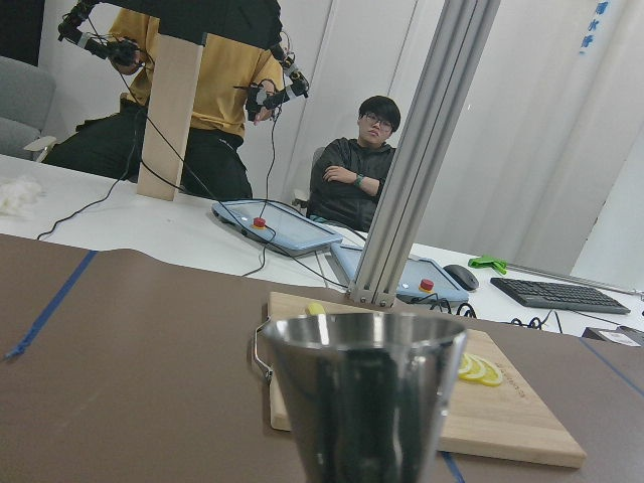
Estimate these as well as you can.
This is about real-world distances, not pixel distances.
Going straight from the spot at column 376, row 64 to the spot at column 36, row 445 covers 2.43 meters.
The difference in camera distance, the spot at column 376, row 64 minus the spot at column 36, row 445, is 2.12 meters.
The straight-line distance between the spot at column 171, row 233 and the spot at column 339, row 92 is 1.69 meters.
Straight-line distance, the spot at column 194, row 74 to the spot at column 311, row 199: 1.10 meters.
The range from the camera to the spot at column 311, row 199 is 2.18 meters.
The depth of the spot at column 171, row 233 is 1.02 meters.
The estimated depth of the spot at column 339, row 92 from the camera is 2.46 meters.
